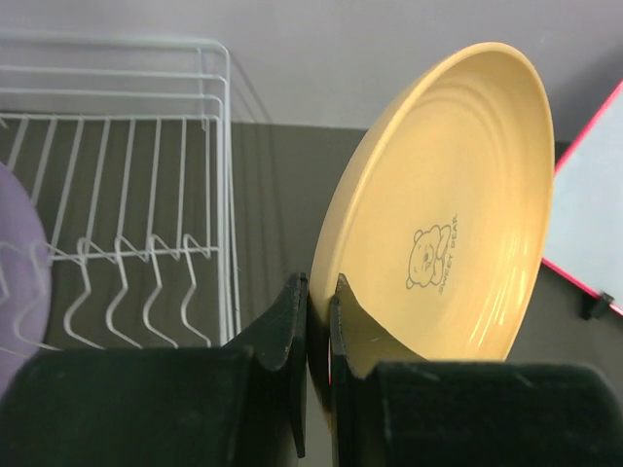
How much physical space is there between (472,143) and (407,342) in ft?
0.343

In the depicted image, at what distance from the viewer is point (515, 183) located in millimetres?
217

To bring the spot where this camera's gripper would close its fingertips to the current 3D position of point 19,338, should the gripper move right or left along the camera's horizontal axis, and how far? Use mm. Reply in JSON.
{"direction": "left", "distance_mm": 237}

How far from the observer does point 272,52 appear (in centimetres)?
43.1

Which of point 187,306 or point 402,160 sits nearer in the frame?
point 402,160

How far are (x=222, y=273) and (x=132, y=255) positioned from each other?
0.097 metres

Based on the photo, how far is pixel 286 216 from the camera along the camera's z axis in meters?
0.461

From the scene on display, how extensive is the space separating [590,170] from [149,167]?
20.76 inches

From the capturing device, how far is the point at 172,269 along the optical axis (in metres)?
0.406

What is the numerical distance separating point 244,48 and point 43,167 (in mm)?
270

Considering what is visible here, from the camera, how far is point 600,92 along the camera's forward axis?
1.724ft

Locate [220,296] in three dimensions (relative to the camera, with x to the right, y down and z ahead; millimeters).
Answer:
(-101, 65, 399)

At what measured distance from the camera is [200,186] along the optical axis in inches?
18.07

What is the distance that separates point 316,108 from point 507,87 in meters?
0.362

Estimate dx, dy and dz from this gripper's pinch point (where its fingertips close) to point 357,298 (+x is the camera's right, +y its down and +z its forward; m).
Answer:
(0.016, 0.007, 0.008)

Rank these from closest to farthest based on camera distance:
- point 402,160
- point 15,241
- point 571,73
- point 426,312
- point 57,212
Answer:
point 402,160 < point 426,312 < point 15,241 < point 57,212 < point 571,73

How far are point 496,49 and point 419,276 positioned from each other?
10.5 centimetres

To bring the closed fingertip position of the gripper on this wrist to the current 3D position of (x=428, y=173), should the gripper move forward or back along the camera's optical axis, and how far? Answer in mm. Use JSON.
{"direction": "forward", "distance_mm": 25}

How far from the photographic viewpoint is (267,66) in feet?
1.467

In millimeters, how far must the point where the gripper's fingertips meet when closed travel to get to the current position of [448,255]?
89

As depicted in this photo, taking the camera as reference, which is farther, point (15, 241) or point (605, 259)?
point (605, 259)

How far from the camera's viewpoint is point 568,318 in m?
0.458

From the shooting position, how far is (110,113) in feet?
1.580

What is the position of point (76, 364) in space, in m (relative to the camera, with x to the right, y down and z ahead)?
(-0.022, 0.012, 0.034)

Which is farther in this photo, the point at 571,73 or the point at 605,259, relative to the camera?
the point at 571,73

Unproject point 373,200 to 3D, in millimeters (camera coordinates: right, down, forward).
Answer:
(23, -13, 151)

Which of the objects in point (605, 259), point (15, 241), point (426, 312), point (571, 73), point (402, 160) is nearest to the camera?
point (402, 160)
